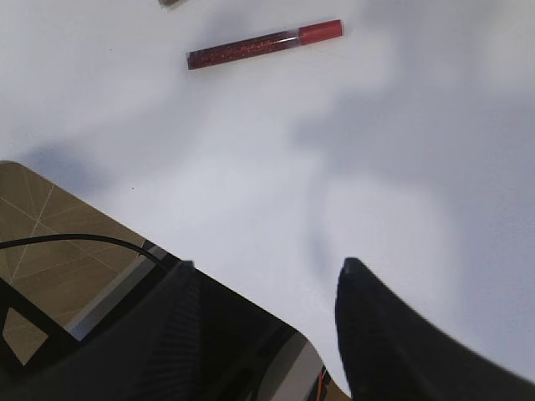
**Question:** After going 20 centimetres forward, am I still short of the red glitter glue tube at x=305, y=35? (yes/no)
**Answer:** yes

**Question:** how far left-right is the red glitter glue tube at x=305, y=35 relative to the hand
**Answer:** right: 3.7 centimetres

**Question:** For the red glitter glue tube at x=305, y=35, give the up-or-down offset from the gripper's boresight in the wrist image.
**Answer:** up: 4.6 centimetres

